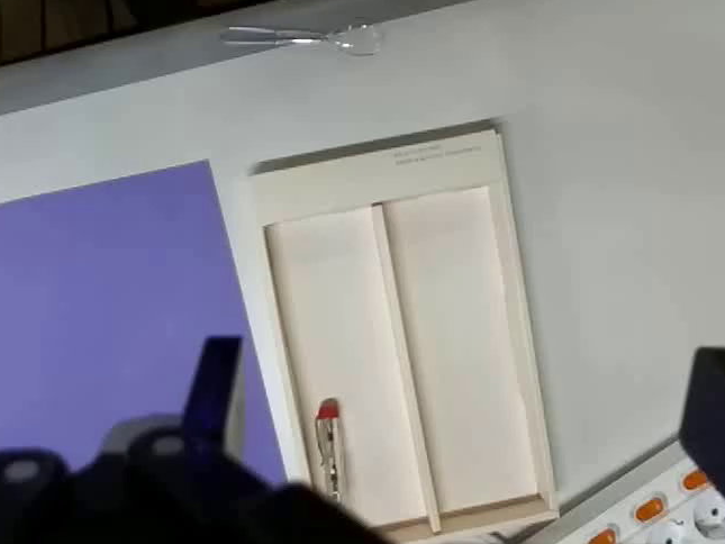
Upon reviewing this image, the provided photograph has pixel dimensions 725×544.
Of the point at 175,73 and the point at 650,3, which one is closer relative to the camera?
the point at 175,73

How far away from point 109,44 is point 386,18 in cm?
19.8

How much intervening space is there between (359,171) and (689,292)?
0.892ft

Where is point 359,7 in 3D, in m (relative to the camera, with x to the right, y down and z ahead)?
(-0.003, -0.190, 0.596)

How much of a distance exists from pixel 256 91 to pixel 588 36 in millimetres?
248

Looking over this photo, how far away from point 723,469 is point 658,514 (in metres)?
0.510

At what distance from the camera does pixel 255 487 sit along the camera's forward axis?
4.15 inches

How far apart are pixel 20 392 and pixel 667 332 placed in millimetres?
487

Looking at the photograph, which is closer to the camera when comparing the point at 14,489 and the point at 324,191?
the point at 14,489

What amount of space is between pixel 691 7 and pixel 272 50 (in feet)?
1.028

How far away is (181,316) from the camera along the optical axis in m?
0.598

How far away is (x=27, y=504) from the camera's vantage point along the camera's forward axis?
9.8 centimetres

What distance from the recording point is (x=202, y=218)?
59.4cm

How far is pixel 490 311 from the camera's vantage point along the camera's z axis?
2.041 feet

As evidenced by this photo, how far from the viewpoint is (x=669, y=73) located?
632mm

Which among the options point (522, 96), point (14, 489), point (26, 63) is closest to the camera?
point (14, 489)

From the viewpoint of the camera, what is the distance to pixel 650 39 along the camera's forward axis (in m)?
0.628

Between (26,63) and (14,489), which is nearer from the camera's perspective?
(14,489)

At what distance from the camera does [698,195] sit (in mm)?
643

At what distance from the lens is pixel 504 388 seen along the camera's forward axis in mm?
627

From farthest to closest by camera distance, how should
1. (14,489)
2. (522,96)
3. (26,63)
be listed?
(522,96) > (26,63) > (14,489)

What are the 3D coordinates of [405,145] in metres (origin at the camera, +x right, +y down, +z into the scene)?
(0.031, -0.093, 0.608)

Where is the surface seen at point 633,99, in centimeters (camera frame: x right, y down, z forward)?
(20.1, -12.9, 63.0)
